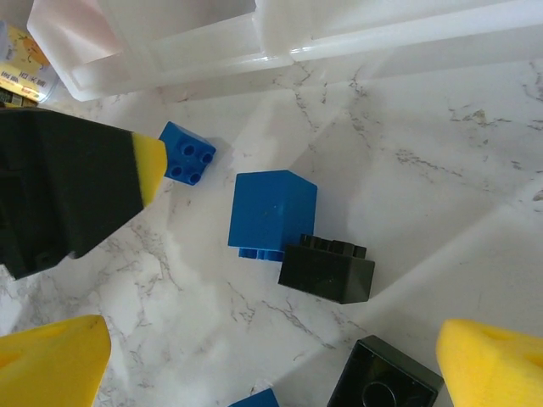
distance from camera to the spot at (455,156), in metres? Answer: Somewhere near 0.146 m.
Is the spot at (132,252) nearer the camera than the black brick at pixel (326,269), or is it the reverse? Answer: the black brick at pixel (326,269)
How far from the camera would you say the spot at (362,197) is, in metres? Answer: Around 0.166 m.
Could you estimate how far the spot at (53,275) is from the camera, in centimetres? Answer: About 32.9 cm.
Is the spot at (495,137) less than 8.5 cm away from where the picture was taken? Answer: no
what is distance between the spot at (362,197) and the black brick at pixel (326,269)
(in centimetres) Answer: Estimated: 4.9 cm.
